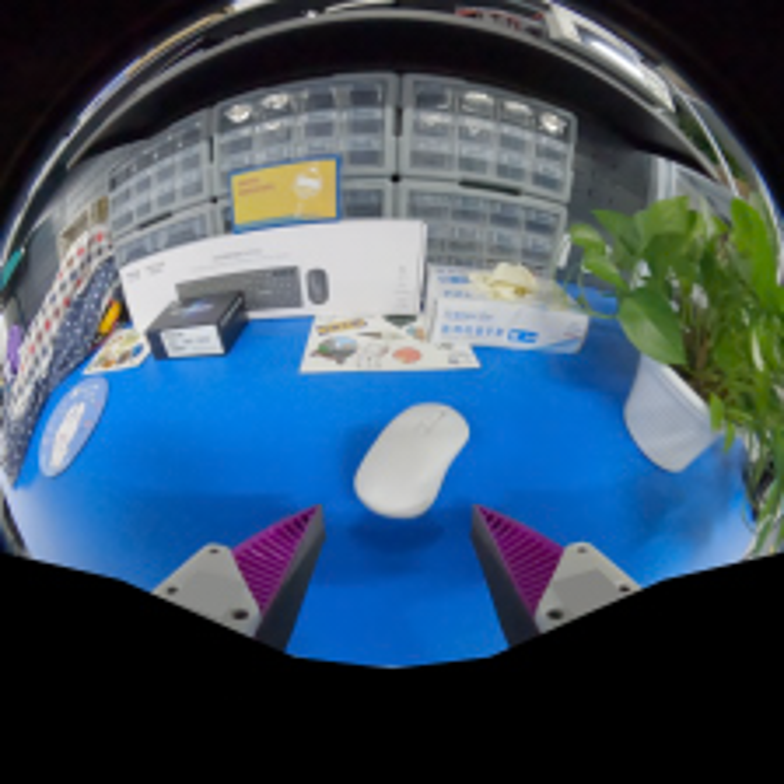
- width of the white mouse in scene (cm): 6
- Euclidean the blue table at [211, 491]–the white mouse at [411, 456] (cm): 17
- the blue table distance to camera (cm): 22
